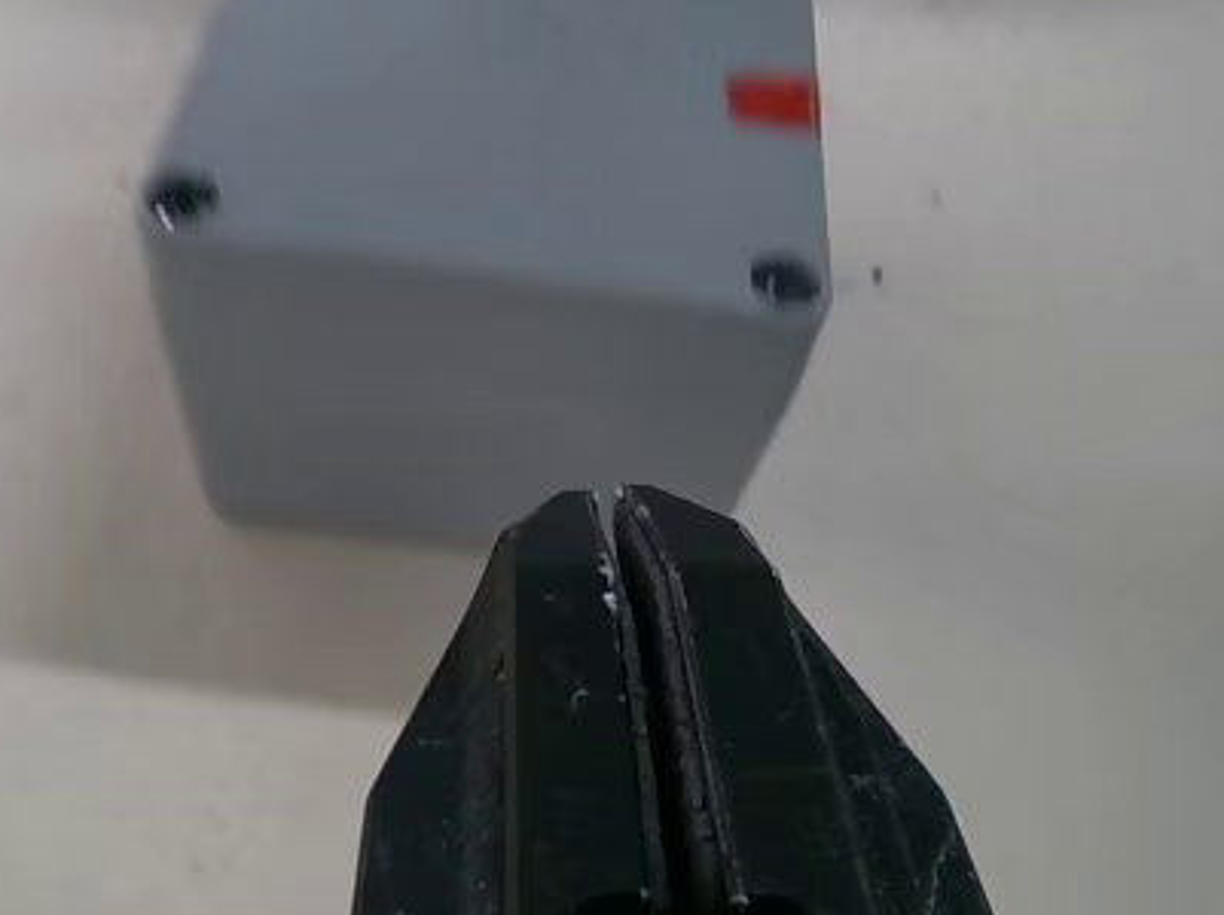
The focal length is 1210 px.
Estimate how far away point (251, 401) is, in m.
0.14
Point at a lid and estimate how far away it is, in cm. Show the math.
Position in the image: (523, 65)
Opposite edges: (211, 30), (816, 110)
Size in pixels = sqrt((816 - 211)**2 + (110 - 30)**2) = 610 px
Physical size ~ 6.8 cm
Depth = focal length * physical size / size in pixels = 1210 * 6.8 / 610 = 13.5 cm
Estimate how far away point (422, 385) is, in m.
0.13
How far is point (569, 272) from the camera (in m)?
0.12
